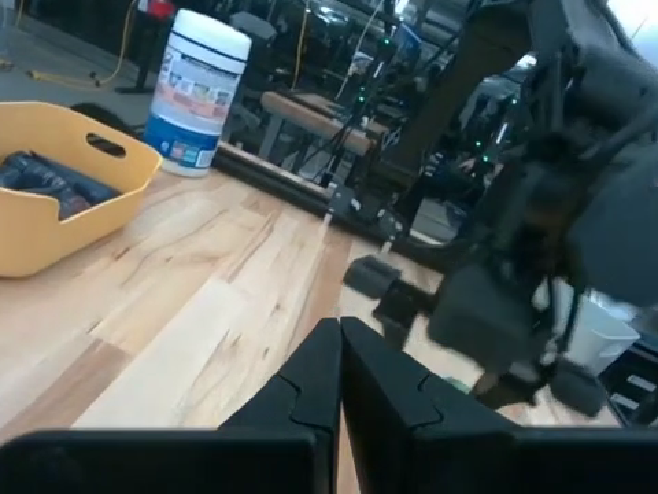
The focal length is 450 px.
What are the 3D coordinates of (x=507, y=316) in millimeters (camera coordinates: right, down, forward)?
(100, 39, 255)

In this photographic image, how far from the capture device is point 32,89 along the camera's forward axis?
129.91 inches

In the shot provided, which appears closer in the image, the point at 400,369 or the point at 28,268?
the point at 400,369

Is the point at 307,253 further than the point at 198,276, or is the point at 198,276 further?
the point at 307,253

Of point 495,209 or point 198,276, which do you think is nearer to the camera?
point 495,209

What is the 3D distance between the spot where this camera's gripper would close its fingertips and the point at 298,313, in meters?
0.344

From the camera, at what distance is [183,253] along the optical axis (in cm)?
45.5

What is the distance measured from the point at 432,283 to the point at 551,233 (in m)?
0.448

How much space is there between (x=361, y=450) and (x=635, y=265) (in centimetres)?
19.7

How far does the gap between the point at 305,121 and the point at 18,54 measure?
3468 mm

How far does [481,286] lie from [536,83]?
0.446ft

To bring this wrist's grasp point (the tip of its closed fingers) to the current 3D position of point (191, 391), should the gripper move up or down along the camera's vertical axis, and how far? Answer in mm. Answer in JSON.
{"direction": "down", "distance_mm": 79}

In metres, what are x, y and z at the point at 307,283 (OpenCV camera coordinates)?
(-0.025, 0.042, 0.517)

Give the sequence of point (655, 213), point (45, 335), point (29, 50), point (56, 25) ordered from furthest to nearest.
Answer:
1. point (56, 25)
2. point (29, 50)
3. point (45, 335)
4. point (655, 213)

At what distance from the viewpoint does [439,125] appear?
2.022ft

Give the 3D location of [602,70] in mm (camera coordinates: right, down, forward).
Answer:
(160, -103, 269)

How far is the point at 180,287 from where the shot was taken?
400 mm

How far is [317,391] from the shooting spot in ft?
0.221

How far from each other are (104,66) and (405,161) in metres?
4.848

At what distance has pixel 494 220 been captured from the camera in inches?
11.61

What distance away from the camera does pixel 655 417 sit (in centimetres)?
79.4

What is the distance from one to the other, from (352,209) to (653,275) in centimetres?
55.1

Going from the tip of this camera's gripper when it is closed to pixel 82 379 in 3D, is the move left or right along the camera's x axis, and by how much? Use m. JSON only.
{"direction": "left", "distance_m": 0.157}

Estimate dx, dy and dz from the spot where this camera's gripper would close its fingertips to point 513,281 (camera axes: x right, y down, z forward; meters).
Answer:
(0.109, 0.001, 0.167)

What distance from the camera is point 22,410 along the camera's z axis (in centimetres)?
23.1

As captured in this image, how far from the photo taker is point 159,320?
34.7 centimetres

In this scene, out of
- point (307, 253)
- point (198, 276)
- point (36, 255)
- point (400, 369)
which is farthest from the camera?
point (307, 253)
